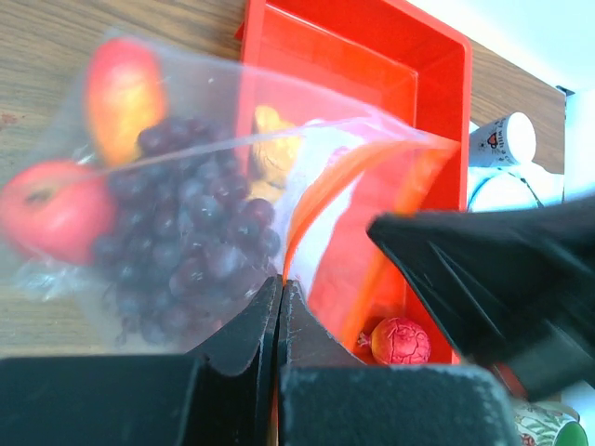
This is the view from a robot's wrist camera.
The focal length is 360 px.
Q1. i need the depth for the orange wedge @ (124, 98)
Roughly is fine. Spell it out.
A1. Thirty-one centimetres

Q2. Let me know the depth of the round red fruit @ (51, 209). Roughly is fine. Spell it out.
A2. Twenty-five centimetres

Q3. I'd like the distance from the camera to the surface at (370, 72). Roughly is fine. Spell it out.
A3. Forty-seven centimetres

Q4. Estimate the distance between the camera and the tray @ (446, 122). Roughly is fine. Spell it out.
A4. Forty-six centimetres

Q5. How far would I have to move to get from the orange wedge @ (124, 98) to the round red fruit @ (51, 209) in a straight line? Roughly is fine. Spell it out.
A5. Twelve centimetres

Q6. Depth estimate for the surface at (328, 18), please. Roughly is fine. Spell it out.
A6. Forty-one centimetres

